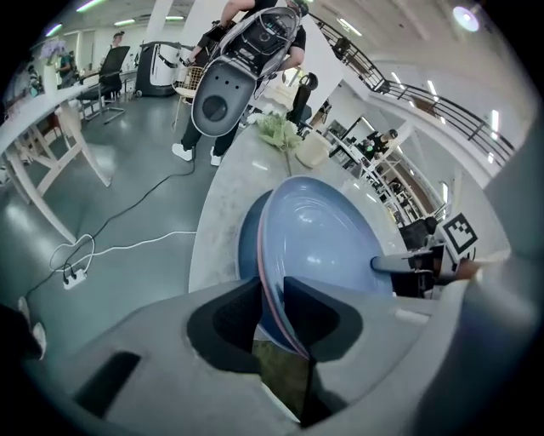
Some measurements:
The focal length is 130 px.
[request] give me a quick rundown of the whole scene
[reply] Wrist-style fisheye view of a gripper with dark fingertips holding blue dishware over a light tabletop. Behind it is a large open workspace with tables, chairs, a few people and a railed upper level. A person with a big grey and black pack or case stands near the far end of the table, and cables run across the grey-green floor.
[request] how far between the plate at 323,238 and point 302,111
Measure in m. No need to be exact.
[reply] ~1.37 m
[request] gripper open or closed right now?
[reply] Mostly closed, gripping dishware
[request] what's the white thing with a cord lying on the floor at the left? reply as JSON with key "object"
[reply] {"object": "power strip"}
